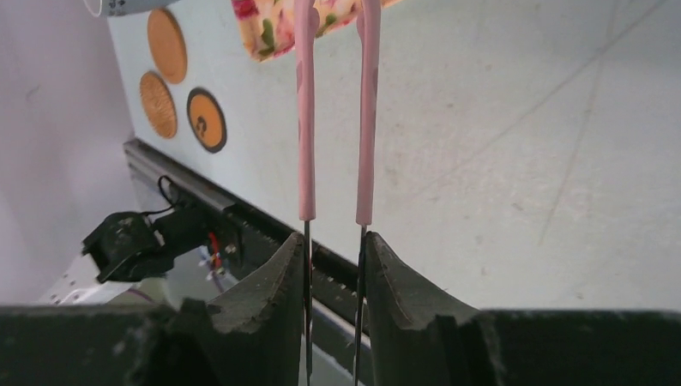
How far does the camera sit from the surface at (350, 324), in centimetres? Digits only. 39.6
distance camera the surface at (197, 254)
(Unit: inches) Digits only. 24.7
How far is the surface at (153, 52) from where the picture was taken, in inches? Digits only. 19.1
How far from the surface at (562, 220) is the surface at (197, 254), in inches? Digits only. 22.2
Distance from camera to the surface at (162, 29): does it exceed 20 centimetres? yep
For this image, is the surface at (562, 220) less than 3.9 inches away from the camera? nope
